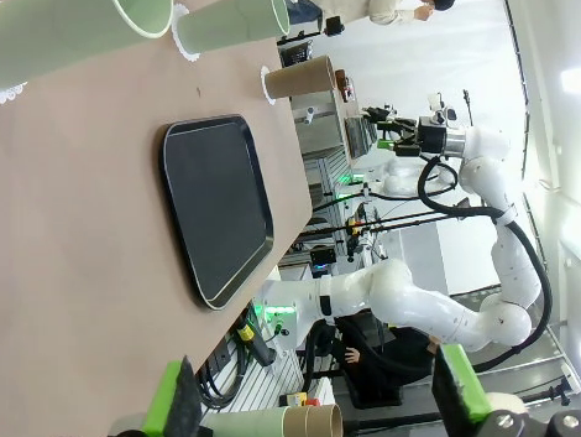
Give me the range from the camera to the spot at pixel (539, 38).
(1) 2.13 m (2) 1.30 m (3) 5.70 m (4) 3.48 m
4
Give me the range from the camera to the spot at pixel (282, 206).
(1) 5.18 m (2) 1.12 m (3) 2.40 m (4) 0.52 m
2
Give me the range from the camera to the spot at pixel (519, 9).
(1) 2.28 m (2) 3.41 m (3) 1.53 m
2
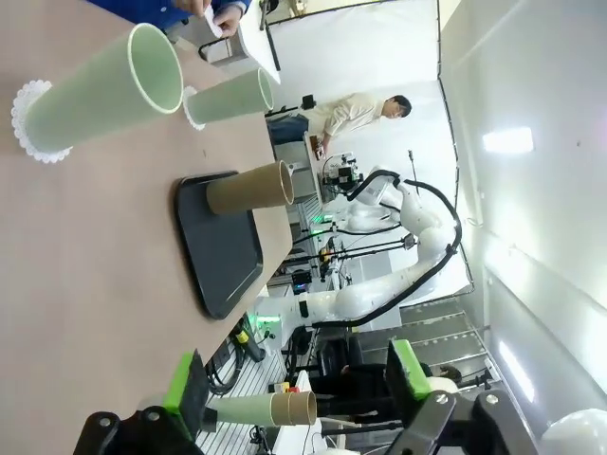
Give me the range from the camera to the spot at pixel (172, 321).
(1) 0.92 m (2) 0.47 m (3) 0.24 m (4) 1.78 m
2
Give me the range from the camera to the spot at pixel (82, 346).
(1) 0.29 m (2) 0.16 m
1
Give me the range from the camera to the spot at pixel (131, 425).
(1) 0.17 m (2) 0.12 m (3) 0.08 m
3
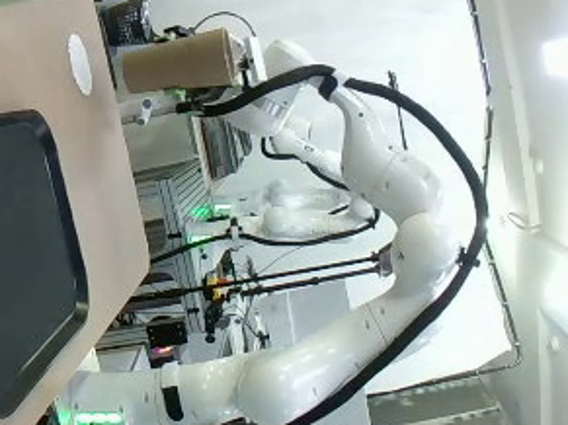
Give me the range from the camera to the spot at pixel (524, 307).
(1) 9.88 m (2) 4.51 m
2
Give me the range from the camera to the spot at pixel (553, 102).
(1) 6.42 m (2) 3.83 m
2
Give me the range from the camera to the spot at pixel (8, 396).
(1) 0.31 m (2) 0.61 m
2
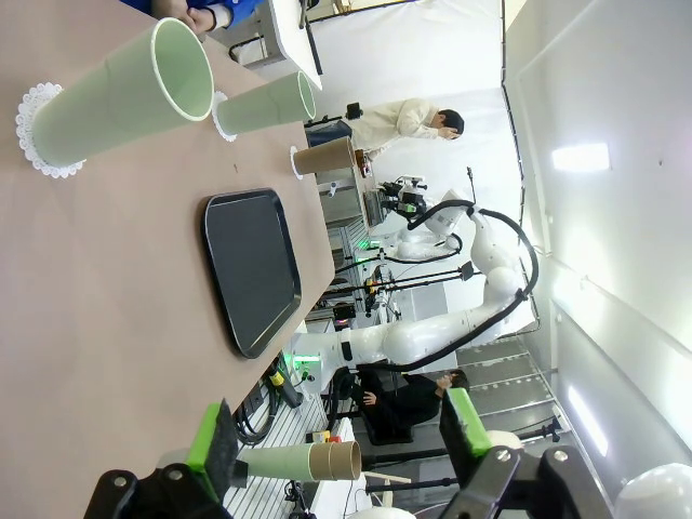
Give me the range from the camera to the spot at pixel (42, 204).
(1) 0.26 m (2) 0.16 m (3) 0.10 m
1
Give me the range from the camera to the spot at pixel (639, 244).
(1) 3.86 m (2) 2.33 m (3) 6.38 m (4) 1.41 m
2
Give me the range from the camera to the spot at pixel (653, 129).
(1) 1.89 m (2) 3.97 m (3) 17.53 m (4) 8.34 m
1
